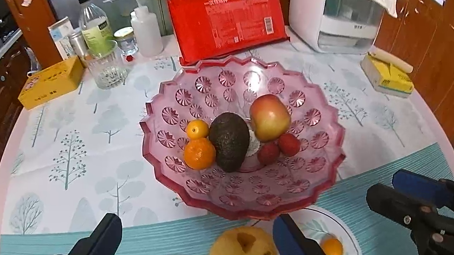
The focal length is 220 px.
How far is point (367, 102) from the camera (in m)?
0.36
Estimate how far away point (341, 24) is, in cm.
35.7
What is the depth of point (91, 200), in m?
0.31
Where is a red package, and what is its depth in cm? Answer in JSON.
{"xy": [228, 19], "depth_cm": 38.9}
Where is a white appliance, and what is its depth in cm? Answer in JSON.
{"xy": [331, 19], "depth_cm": 35.2}
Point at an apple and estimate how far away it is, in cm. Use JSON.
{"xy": [270, 117], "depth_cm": 28.1}
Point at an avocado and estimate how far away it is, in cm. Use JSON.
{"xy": [228, 134], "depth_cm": 27.9}
